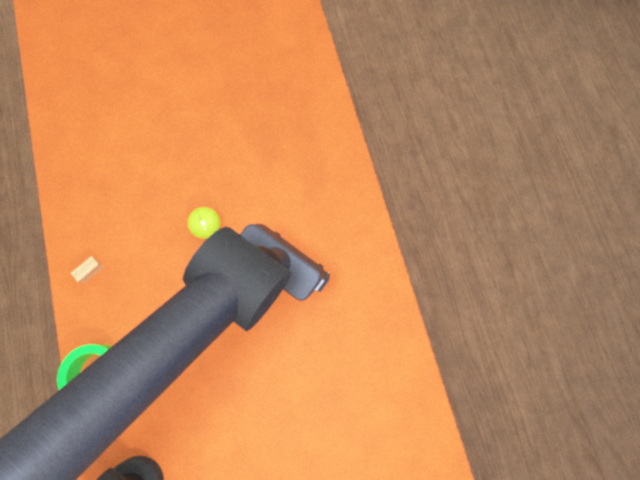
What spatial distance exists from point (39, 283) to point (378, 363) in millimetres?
1367

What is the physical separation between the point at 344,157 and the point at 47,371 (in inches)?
52.11

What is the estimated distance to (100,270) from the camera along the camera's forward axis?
857 millimetres

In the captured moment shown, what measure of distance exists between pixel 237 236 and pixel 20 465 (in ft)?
0.770

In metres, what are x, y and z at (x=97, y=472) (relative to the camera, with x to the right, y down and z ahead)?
(-0.395, 0.412, 0.774)

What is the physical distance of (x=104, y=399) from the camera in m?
0.304

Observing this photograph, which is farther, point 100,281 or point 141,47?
point 141,47

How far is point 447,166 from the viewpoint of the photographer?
172.2 centimetres

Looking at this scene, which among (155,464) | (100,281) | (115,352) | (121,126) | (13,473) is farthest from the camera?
(121,126)

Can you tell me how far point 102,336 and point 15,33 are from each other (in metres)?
1.689

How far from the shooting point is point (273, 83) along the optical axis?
961 millimetres

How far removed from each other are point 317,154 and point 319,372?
1.451ft

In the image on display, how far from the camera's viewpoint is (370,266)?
869 millimetres

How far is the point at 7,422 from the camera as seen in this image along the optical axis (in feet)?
4.845

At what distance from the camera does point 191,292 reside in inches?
14.89

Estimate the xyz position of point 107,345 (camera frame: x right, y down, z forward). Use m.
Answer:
(-0.394, 0.196, 0.809)

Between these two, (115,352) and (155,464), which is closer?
(115,352)

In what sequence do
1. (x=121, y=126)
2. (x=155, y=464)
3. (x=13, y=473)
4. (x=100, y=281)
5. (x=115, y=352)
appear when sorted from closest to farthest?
(x=13, y=473) < (x=115, y=352) < (x=155, y=464) < (x=100, y=281) < (x=121, y=126)

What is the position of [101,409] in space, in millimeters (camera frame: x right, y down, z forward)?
(-151, 117, 301)

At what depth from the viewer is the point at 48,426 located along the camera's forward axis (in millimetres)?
283

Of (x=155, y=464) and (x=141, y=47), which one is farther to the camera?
(x=141, y=47)

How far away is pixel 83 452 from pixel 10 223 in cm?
169.5

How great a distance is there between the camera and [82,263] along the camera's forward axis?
83.4 cm
